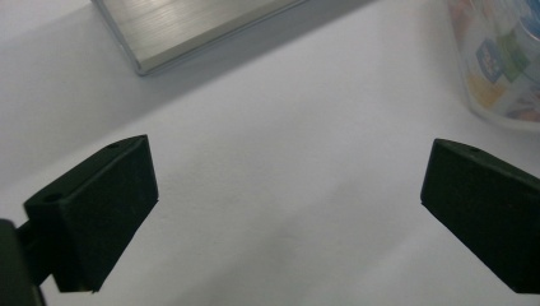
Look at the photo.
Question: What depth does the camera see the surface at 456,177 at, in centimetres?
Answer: 8.2

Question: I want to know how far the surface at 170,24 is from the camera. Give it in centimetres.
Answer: 24.2

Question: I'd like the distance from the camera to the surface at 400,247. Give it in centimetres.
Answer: 14.3

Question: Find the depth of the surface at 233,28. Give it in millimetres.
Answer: 243

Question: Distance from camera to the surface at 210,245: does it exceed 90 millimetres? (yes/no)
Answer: Yes.

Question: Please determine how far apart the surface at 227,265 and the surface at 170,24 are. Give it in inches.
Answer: 8.2

